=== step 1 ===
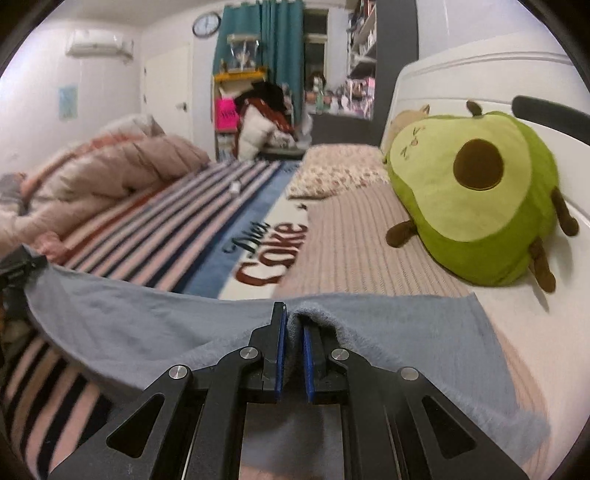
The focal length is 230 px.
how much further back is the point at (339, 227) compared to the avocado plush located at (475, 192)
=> Compared with the avocado plush located at (475, 192), the point at (339, 227) is farther from the lens by 15.8 centimetres.
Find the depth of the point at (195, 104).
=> The picture puts the point at (195, 104) at a depth of 241.9 centimetres.
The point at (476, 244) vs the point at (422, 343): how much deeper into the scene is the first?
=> The front-to-back separation from the point at (422, 343) back to the point at (476, 244) is 4.2 centimetres.
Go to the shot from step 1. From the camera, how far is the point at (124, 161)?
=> In camera coordinates, the point at (124, 161) has a depth of 63.2 centimetres.
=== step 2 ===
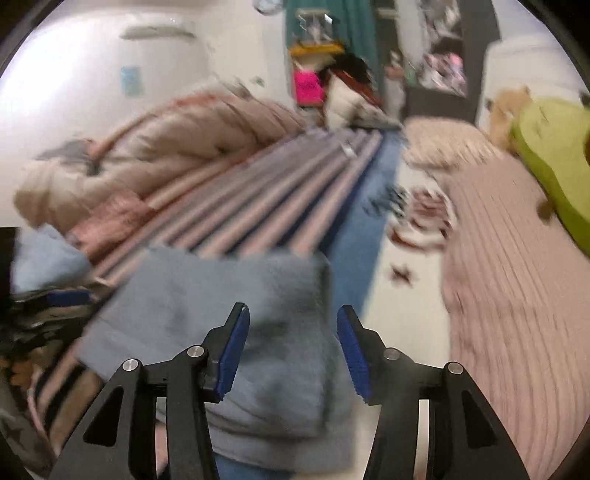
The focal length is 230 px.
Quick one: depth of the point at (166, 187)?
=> The point at (166, 187) sits 63.3 centimetres from the camera.
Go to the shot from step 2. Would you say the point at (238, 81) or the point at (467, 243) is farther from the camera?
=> Given the point at (238, 81) and the point at (467, 243), the farther one from the lens is the point at (238, 81).
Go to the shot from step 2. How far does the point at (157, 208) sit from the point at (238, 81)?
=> The direct distance between the point at (238, 81) and the point at (157, 208) works out to 69.9 centimetres.
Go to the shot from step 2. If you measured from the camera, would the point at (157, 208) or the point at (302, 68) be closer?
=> From the camera's viewpoint, the closer of the point at (157, 208) and the point at (302, 68) is the point at (157, 208).
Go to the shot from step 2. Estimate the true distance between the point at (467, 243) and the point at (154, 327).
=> The direct distance between the point at (467, 243) and the point at (154, 327) works out to 39.2 centimetres.
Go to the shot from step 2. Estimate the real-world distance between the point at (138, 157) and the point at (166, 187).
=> A string stretched from the point at (138, 157) to the point at (166, 187) would measure 14.9 centimetres.
